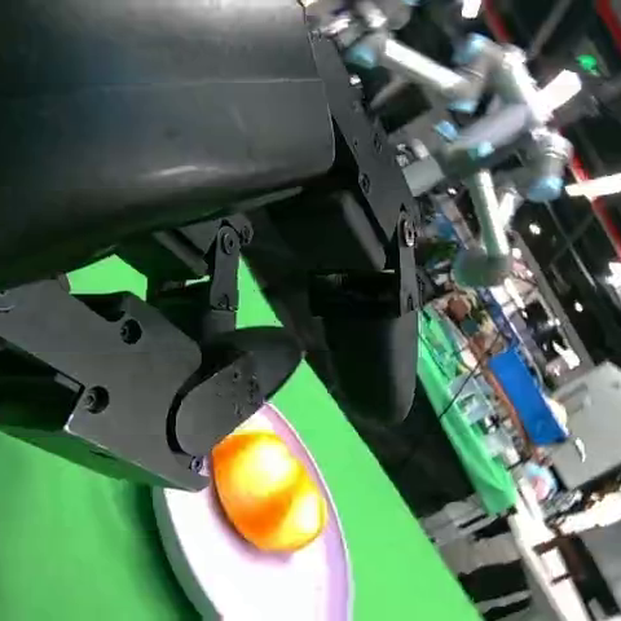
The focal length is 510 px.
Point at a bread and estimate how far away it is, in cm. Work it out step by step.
Location: (263, 492)
Opposite edges: (224, 517), (307, 467)
Size in pixels = √((307 - 224)² + (517 - 467)²) = 97 px
Real size ≈ 6.4 cm
Depth = focal length × real size / size in pixels = 510 × 6.4 / 97 = 33.6 cm
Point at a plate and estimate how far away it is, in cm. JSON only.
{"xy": [318, 589], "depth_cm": 35.4}
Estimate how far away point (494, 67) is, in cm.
175.4
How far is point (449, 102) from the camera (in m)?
1.849
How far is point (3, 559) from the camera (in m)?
0.192
